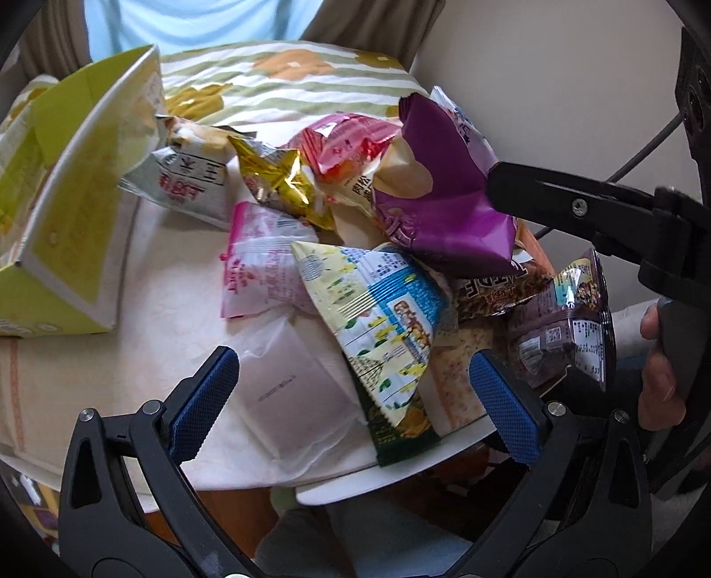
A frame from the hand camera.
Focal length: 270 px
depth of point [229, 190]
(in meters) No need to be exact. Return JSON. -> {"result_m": 0.22}
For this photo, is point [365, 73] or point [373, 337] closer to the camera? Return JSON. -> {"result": "point [373, 337]"}
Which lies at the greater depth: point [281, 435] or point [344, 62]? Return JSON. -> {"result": "point [344, 62]"}
